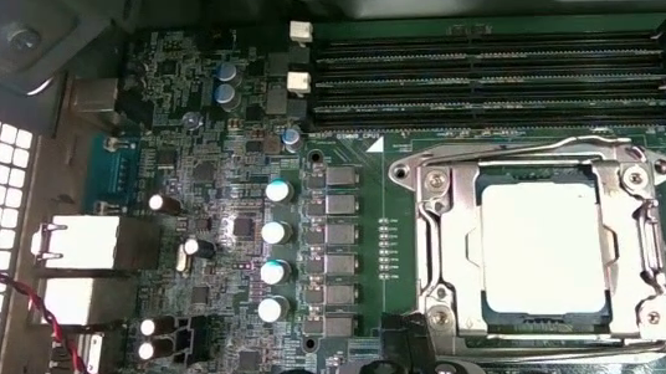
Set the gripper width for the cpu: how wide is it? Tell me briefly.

roughly 39 mm

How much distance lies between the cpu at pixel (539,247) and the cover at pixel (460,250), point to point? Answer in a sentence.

I get 26 mm.

